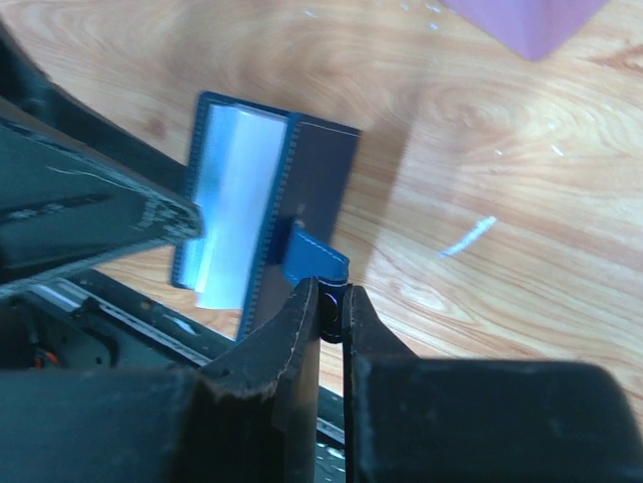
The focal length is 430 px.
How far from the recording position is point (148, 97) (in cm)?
28.6

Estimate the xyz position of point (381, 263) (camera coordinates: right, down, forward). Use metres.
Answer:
(0.032, 0.011, 0.227)

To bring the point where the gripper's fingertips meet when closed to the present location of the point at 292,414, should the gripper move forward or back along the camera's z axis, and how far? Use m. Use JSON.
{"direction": "back", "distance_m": 0.062}

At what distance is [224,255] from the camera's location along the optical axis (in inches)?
8.14

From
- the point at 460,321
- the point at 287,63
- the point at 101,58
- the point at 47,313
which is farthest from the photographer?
the point at 47,313

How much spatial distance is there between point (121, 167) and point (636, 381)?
22.9 cm

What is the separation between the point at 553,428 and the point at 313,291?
4.35 inches

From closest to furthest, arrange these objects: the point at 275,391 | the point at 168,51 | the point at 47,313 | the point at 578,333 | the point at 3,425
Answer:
the point at 3,425
the point at 275,391
the point at 578,333
the point at 168,51
the point at 47,313

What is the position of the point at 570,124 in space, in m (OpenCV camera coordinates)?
(0.108, -0.051, 0.178)

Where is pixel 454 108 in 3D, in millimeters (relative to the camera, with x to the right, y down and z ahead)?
(63, -63, 200)

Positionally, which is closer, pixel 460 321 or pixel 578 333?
pixel 578 333

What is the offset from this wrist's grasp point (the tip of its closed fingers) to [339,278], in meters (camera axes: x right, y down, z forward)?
(0.002, -0.004, 0.001)

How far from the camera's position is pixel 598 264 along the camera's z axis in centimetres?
18.0

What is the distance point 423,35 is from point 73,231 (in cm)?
17.2

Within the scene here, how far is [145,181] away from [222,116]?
2.09 inches

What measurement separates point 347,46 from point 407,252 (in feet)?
0.360

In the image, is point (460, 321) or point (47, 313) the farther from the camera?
point (47, 313)

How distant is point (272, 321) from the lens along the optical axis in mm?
106

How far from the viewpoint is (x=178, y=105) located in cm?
27.6

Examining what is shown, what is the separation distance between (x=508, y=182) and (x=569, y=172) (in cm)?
2.5

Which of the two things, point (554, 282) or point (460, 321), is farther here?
point (460, 321)

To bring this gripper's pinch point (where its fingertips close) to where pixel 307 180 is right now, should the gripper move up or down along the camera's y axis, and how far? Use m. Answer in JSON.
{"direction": "up", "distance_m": 0.044}

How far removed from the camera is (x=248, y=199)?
19.9 centimetres

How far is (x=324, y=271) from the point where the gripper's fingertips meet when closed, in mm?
13

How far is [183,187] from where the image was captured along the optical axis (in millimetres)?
213

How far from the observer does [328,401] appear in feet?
0.854

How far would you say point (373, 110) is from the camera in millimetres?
218
